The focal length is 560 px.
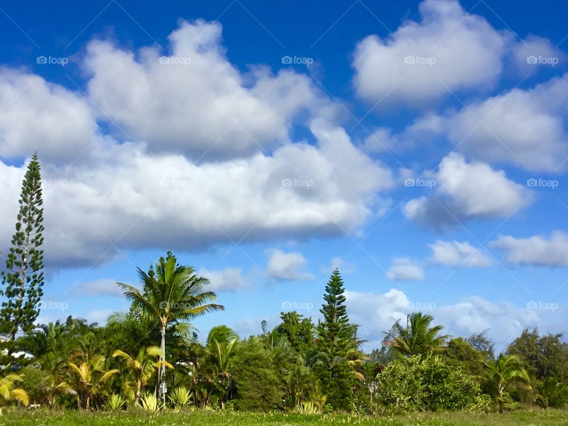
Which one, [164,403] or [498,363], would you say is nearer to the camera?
[164,403]

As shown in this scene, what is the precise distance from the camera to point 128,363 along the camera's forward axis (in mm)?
24079

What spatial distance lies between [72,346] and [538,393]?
30058mm

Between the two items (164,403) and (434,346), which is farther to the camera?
(434,346)

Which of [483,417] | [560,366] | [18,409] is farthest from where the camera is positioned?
[560,366]

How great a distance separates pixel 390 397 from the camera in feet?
78.6

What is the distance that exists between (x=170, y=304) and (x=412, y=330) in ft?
56.5

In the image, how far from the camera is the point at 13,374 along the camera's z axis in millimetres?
22762

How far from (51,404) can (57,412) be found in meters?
5.16

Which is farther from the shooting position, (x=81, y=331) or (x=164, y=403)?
(x=81, y=331)

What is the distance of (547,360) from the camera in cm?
4260

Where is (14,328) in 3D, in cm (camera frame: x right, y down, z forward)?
(-1698, 731, 3551)

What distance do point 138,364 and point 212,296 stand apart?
4.71 meters

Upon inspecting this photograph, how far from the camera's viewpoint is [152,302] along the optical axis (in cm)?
2570

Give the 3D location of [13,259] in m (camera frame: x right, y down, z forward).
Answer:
(-17.23, 2.98, 35.95)

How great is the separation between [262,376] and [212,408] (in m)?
2.60

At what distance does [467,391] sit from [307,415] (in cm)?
912

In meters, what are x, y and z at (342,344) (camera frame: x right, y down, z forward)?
(3.20, 7.26, 30.97)

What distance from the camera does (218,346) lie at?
26.6 m

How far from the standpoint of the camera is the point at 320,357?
31242 mm

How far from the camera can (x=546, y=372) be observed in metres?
42.8

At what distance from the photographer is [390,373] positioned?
79.9 ft

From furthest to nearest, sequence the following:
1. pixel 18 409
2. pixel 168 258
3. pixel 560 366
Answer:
pixel 560 366, pixel 168 258, pixel 18 409
